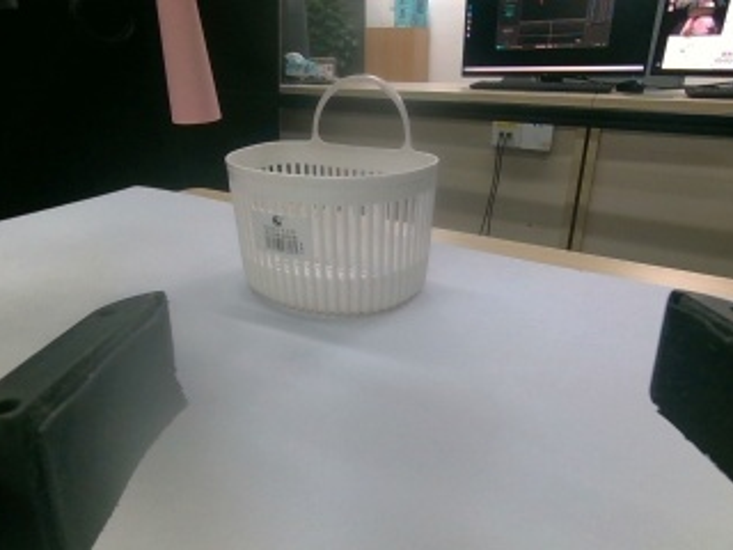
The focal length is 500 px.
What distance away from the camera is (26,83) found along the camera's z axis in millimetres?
1013

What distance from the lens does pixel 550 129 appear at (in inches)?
54.47

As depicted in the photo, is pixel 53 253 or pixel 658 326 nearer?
pixel 658 326

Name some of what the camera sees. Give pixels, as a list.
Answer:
- hoop handle (367,79)

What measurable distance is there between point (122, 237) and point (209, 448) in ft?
1.150

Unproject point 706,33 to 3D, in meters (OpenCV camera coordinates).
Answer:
(0.968, -0.688, 1.401)

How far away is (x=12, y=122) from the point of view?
1.001 metres

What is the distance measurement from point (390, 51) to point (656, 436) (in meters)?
4.464

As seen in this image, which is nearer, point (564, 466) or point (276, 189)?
point (564, 466)

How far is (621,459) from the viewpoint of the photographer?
22.6cm

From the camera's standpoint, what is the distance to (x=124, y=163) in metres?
1.236

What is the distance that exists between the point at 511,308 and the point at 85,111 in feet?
3.762

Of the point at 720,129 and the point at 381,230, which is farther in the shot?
the point at 720,129

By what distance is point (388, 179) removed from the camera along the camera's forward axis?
313 mm

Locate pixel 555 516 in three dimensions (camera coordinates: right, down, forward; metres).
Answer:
(0.076, 0.097, 0.199)

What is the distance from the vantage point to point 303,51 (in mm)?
2173

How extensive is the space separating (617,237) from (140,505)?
150.0 cm

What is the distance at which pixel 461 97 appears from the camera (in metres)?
1.420
